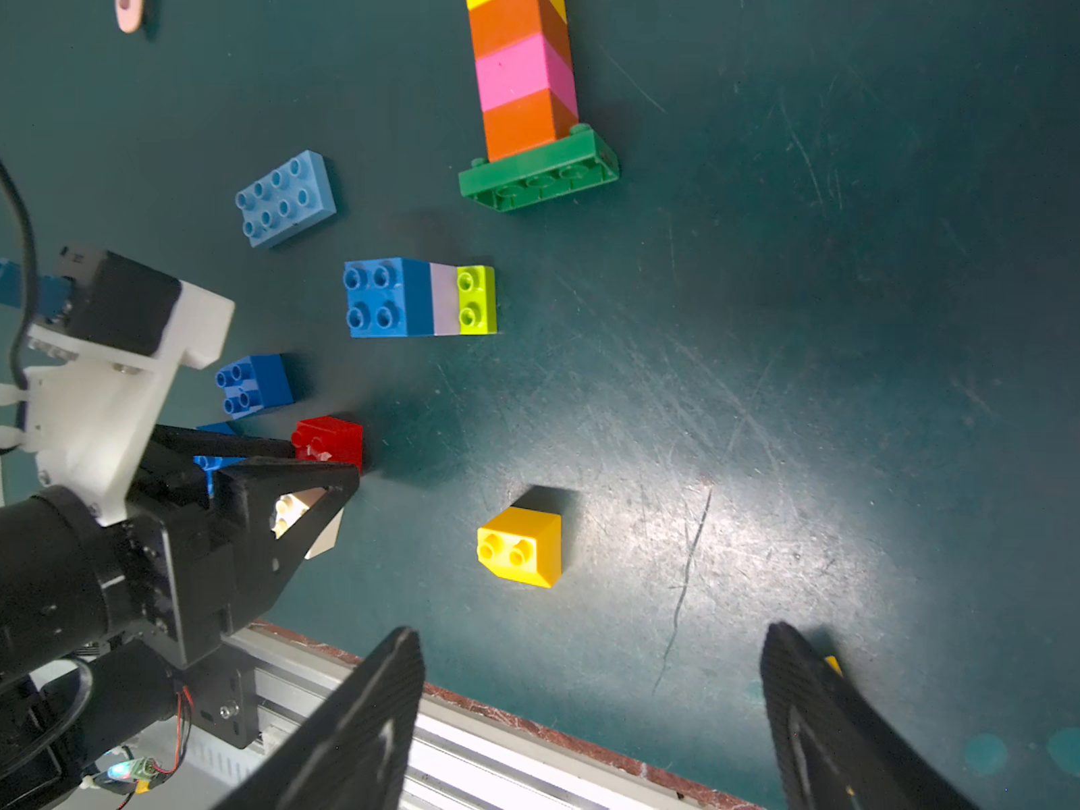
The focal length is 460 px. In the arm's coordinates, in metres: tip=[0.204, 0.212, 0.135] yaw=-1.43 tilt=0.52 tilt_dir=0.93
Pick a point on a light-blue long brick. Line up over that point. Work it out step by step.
Light-blue long brick: pixel (286, 198)
Spot straight below the gripper: (684, 487)
Offset right in the image ≈ -0.229 m
Offset up in the image ≈ 0.139 m
Image right, in the arm's axes = (cos(yaw), sin(yaw)) = (cos(-1.43), sin(-1.43)) = (0.140, -0.990)
Image up, in the arm's axes = (-sin(yaw), cos(yaw)) = (0.990, 0.140)
Move = offset right × image right + offset up × image up = -0.229 × (0.140, -0.990) + 0.139 × (0.990, 0.140) = (0.106, 0.246) m
Target = tip + move = (0.204, 0.212) + (0.106, 0.246) = (0.310, 0.458) m
Distance to move = √(0.106² + 0.246²) = 0.268 m
Lined up before the move (within 0.02 m)? 0.268 ≥ 0.02, so no
